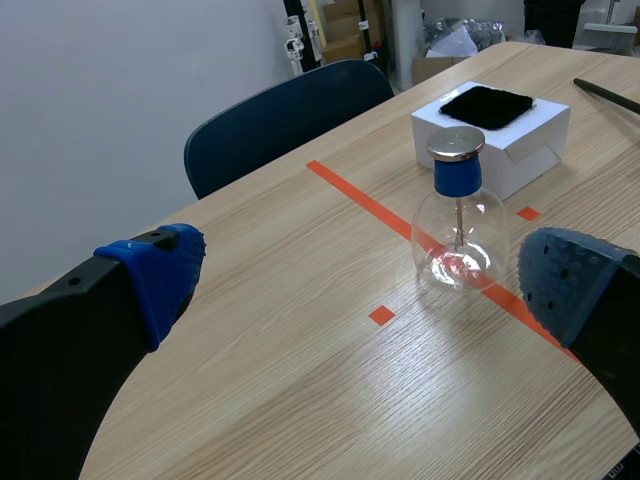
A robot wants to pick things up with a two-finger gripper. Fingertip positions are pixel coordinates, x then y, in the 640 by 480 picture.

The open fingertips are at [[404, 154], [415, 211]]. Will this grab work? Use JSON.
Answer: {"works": false, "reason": "slips"}

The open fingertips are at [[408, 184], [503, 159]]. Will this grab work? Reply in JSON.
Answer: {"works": true}

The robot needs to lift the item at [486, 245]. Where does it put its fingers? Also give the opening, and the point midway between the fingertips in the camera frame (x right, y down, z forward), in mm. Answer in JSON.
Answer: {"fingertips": [[414, 182], [500, 172]], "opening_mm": 70, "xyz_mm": [113, -59, 333]}

